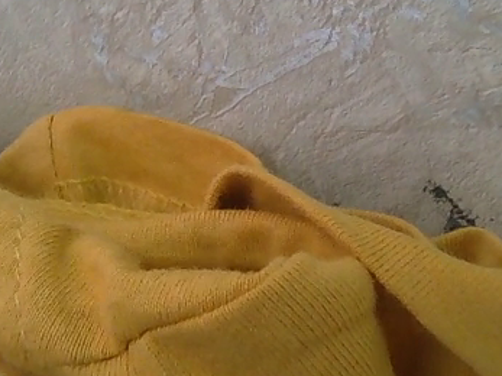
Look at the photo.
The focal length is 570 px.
What is the two-direction offset between the gripper axis and the fabric at 272,336?
a) left: 0.2 centimeters, then down: 2.3 centimeters
b) left: 0.2 centimeters, then up: 2.3 centimeters

b) left: 0.2 centimeters, then up: 2.3 centimeters

